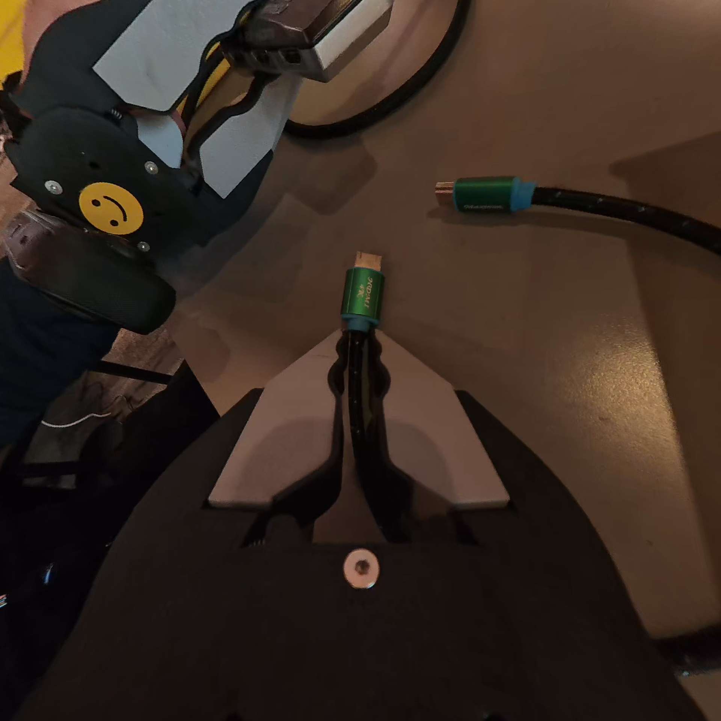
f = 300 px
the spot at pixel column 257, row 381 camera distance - 17.9cm.
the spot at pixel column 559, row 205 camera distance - 12.9cm.
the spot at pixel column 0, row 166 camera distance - 272.1cm.
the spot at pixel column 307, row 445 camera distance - 7.6cm.
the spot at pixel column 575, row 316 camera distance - 12.3cm.
